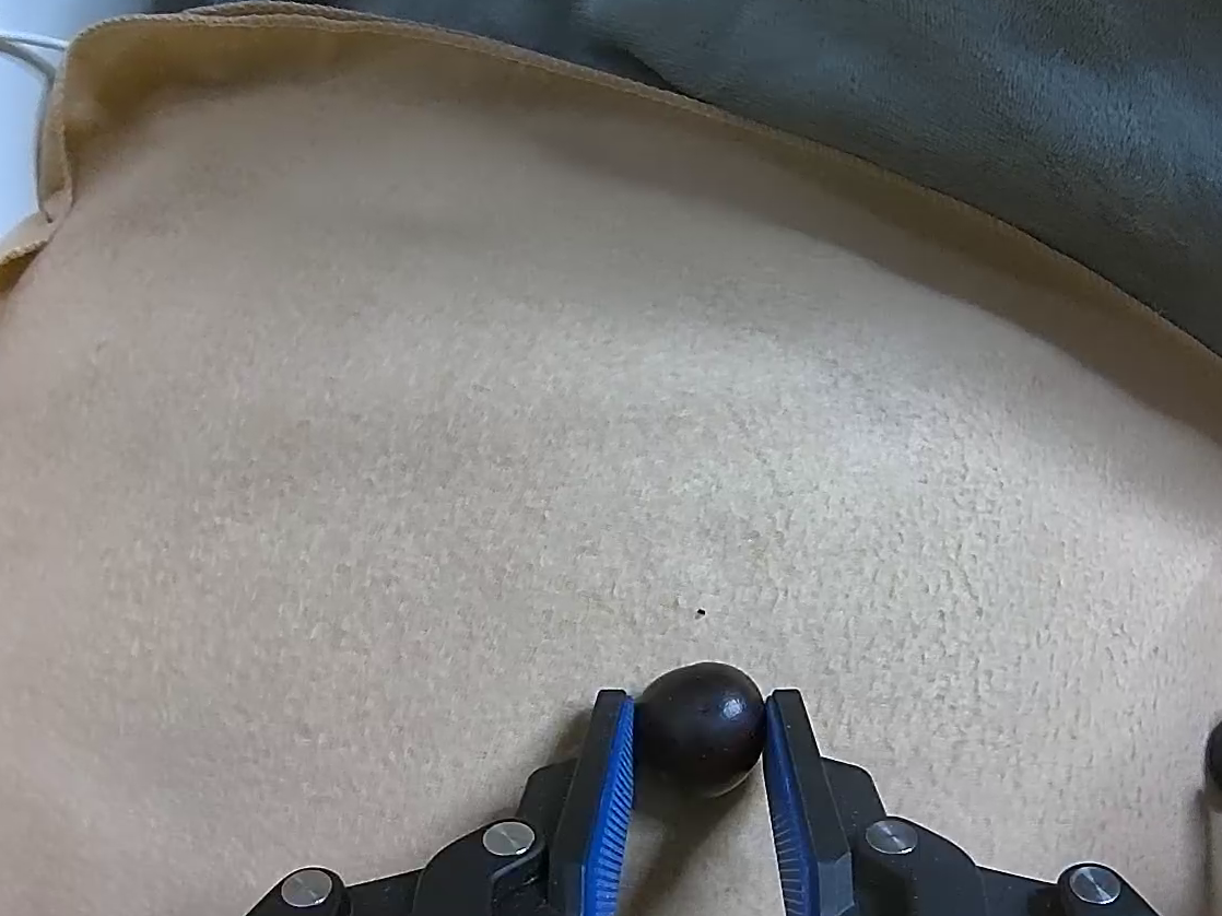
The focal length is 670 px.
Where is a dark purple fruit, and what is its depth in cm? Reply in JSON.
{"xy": [703, 727], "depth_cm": 11.3}
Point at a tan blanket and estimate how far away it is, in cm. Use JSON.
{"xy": [386, 468], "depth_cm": 12.7}
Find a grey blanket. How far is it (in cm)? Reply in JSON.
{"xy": [932, 31], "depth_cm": 12.2}
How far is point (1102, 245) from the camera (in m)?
0.170
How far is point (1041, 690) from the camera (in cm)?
15.6
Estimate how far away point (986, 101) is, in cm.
13.3
